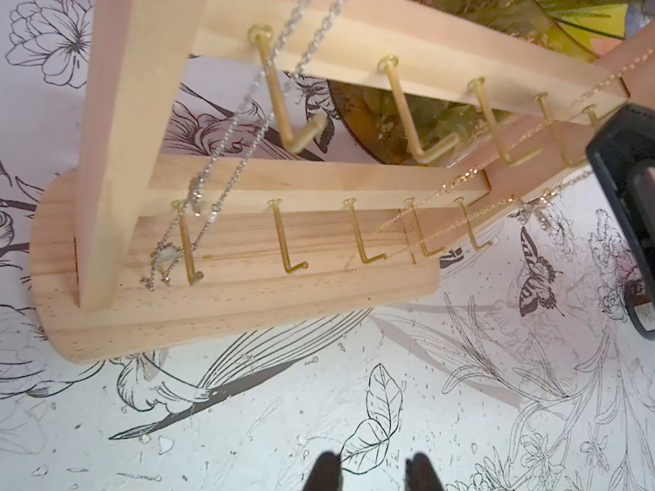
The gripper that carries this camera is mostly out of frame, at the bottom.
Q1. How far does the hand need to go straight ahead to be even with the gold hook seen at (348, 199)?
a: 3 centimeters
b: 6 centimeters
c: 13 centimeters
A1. c

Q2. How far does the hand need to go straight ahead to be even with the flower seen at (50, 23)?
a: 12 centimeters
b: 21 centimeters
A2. b

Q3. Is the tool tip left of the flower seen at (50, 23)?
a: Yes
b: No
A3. b

